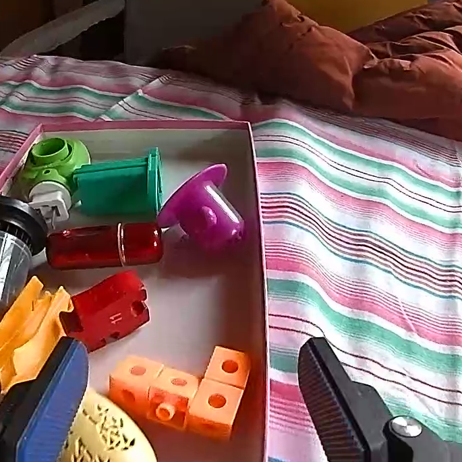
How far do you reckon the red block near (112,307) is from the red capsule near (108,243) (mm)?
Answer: Roughly 49 mm.
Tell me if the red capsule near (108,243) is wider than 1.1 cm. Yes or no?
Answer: Yes.
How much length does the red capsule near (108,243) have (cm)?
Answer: Maybe 7.2 cm.
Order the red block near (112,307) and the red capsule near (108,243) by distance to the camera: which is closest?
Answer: The red block is the nearer one.
